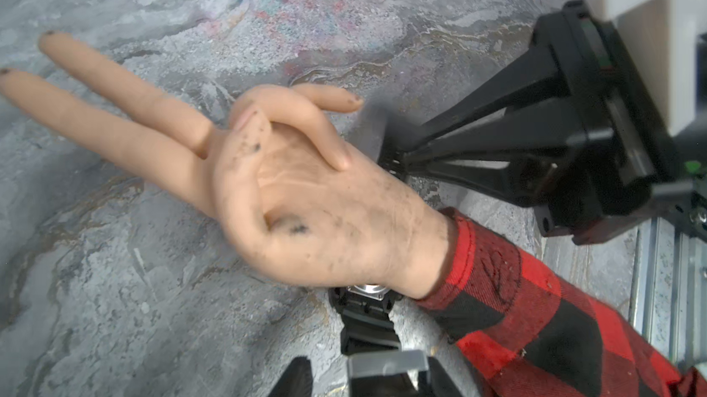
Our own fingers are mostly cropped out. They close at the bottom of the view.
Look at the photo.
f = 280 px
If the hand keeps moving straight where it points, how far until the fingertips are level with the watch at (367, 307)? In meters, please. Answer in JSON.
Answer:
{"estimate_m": 0.042}
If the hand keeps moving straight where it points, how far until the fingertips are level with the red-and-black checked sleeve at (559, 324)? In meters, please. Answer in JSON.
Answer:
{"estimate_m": 0.048}
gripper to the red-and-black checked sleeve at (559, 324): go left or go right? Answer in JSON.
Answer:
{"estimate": "right"}
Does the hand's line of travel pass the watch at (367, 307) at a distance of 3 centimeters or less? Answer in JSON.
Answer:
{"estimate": true}
